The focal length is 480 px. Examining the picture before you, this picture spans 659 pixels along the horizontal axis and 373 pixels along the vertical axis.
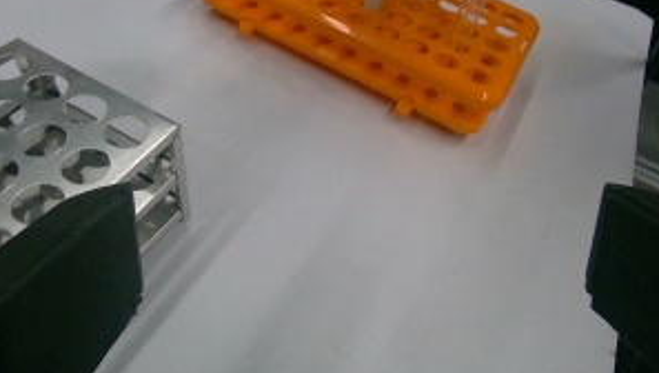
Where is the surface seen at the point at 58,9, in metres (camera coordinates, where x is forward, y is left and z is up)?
(0.358, 0.207, 0.135)

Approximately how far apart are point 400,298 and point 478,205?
0.291ft

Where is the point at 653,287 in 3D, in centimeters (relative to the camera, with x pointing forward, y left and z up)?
(7.5, -5.0, -1.6)

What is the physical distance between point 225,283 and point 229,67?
6.71 inches

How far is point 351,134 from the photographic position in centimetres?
33.0

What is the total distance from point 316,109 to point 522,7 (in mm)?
263

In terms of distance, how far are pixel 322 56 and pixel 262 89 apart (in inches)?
1.95

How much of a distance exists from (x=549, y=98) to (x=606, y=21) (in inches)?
6.30

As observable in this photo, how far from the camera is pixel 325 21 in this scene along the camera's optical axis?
0.325 metres

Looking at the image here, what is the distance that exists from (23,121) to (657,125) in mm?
1686

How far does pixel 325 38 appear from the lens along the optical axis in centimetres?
35.5

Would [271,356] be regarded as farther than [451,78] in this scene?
No

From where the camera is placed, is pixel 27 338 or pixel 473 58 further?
pixel 473 58

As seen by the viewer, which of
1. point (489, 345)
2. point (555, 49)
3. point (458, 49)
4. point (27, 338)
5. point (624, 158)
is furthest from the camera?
point (555, 49)

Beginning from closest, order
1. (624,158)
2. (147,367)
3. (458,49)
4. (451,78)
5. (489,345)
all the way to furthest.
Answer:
1. (147,367)
2. (489,345)
3. (451,78)
4. (458,49)
5. (624,158)

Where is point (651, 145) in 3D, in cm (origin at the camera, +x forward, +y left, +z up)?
(139.4, -92.7, 11.9)

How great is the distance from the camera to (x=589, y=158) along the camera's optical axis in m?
0.355

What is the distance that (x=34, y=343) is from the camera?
0.061 m

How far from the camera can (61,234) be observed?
0.069 meters

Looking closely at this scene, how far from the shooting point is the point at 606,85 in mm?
410

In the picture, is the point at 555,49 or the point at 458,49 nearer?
the point at 458,49

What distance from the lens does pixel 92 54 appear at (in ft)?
1.102

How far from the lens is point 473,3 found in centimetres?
29.9
